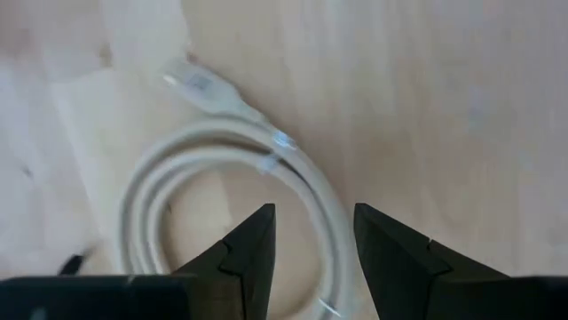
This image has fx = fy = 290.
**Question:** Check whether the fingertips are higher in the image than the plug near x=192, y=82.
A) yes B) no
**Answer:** B

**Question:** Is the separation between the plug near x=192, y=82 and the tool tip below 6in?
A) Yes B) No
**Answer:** A

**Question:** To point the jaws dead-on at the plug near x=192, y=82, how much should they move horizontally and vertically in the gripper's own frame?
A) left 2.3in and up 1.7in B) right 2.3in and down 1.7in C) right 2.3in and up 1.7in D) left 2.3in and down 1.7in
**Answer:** A

